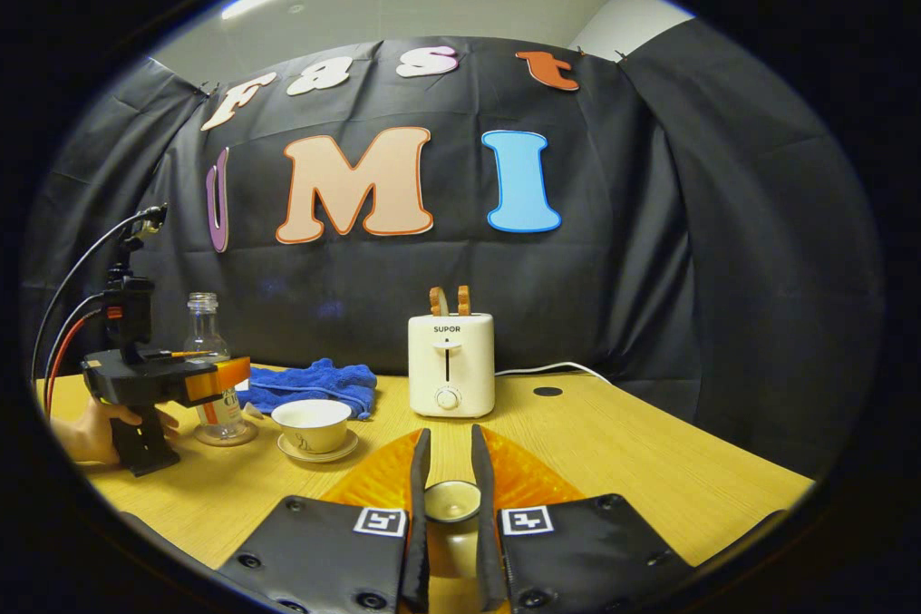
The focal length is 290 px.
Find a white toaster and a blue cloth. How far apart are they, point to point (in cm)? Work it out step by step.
White toaster: pixel (450, 339), depth ≈ 39.2 cm
Blue cloth: pixel (322, 382), depth ≈ 40.2 cm
Difference in the image plane ≈ 21.8 cm
Depth difference = 40.2 − 39.2 = 1.0 cm
Total distance = √(difference in the image plane² + depth difference²) = √(21.8² + 1.0²) = 21.8 cm
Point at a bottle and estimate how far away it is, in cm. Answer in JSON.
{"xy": [221, 418], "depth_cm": 23.9}
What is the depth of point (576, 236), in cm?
59.2
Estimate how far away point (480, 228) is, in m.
0.61
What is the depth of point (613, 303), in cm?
59.5
